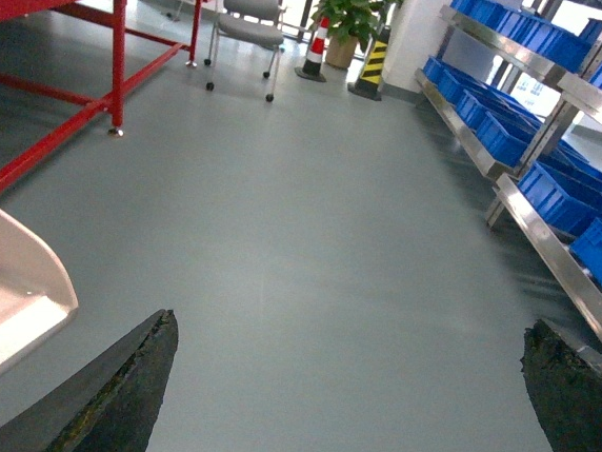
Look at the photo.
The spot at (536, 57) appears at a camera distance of 215 cm.
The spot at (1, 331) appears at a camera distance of 21 cm.
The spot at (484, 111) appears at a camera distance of 266 cm.
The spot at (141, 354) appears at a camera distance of 8 cm.
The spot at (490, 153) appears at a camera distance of 243 cm.
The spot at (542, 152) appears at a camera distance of 216 cm.
